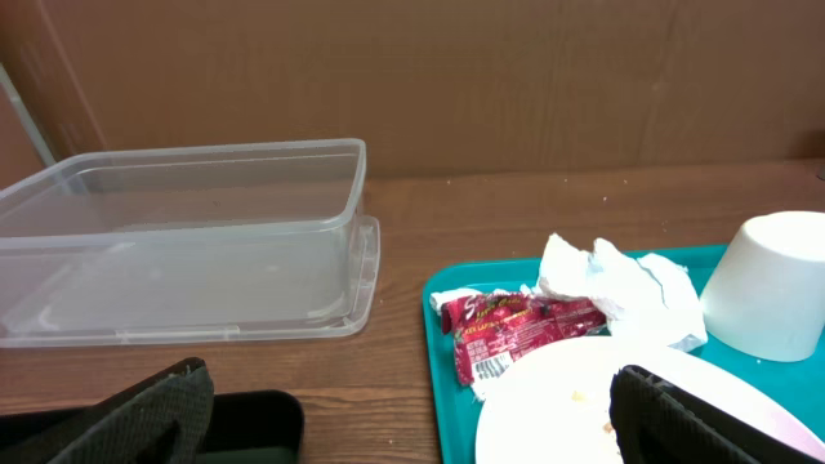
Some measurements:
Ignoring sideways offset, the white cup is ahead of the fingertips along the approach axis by 16 centimeters.
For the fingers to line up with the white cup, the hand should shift 24 centimeters to the right.
